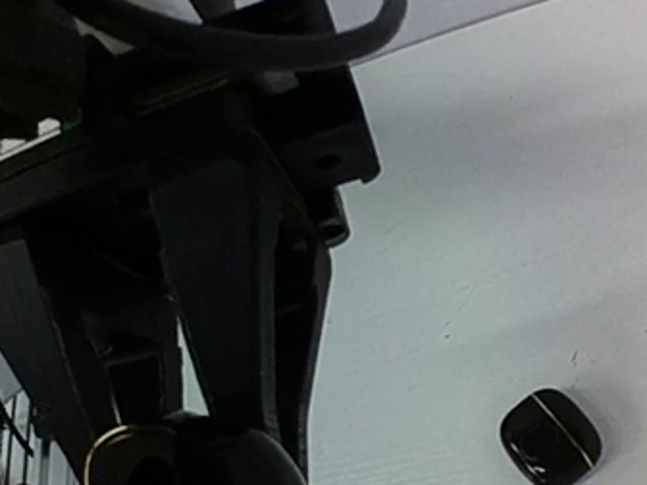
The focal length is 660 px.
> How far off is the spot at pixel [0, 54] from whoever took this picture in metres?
0.07 m
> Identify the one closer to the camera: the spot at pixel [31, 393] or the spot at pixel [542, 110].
the spot at pixel [31, 393]
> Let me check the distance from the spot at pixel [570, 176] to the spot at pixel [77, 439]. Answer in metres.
0.39 m
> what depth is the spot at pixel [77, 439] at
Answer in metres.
0.11 m
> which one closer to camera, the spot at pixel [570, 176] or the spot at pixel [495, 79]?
the spot at pixel [570, 176]
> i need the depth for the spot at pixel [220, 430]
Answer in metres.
0.11 m
